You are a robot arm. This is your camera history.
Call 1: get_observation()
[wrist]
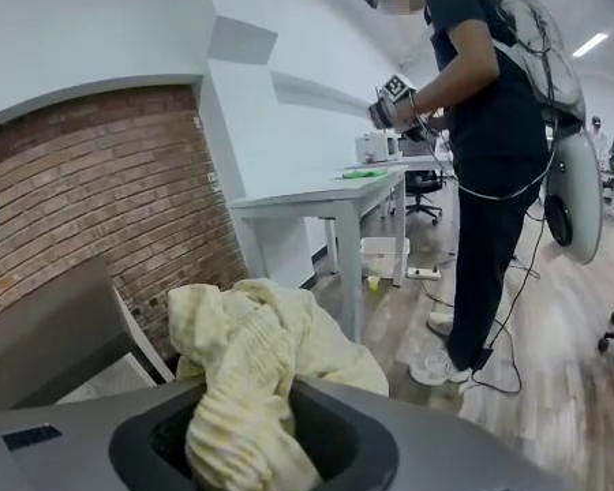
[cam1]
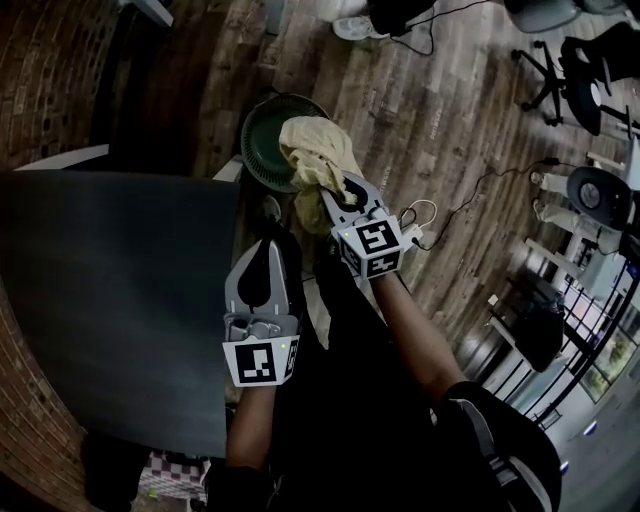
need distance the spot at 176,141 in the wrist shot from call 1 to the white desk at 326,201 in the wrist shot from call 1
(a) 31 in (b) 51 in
a
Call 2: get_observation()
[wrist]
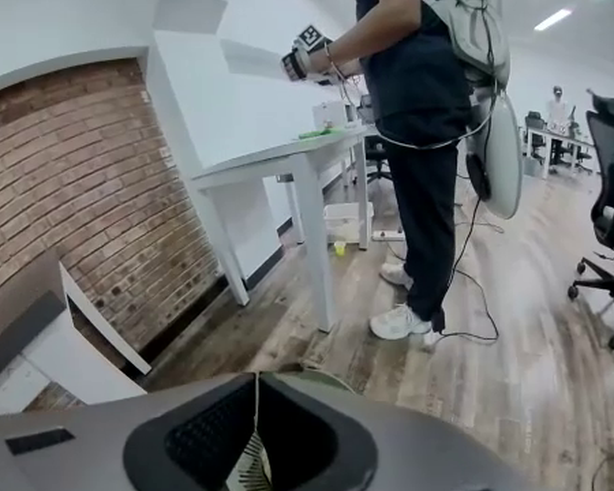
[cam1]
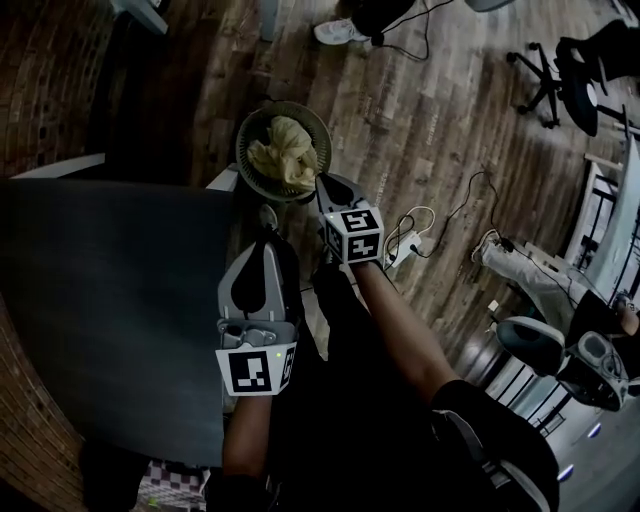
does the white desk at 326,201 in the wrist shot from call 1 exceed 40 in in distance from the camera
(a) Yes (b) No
b
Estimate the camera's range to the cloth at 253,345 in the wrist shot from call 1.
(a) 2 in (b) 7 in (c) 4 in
c
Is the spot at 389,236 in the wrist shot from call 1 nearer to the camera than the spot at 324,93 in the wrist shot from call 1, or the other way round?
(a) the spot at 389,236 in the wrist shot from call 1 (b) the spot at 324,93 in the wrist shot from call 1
b
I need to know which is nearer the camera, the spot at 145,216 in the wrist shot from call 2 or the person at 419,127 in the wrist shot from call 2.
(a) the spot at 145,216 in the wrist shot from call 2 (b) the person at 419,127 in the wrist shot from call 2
b
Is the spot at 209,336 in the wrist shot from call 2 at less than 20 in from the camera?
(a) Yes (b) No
b
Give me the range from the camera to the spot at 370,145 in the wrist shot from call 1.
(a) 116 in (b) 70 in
b
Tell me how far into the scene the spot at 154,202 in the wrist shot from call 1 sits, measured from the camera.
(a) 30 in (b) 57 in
a
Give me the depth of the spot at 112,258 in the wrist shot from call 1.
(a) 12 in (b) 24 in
b
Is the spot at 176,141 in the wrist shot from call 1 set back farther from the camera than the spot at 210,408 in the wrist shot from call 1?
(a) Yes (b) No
a
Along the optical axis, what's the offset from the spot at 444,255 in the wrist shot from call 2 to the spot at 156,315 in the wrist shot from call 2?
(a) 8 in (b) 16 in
a
